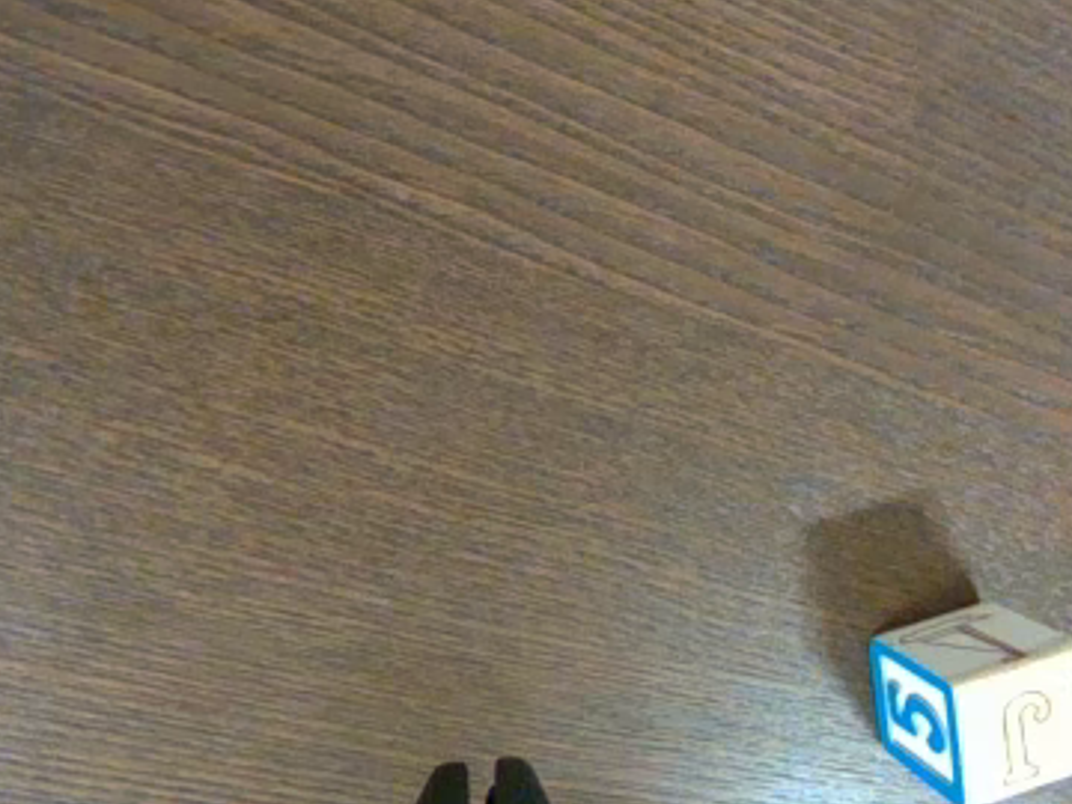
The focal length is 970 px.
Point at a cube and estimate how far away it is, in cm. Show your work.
Location: (981, 689)
Opposite edges: (958, 610), (1011, 796)
Span in the image = sqrt((1011 - 958)^2 + (796 - 610)^2) = 193 px
True span: about 4.0 cm
Distance = focal length * true span / span in the image = 970 * 4.0 / 193 = 20.1 cm
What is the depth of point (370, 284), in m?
0.186
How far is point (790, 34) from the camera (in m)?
0.194
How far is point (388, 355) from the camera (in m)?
0.190
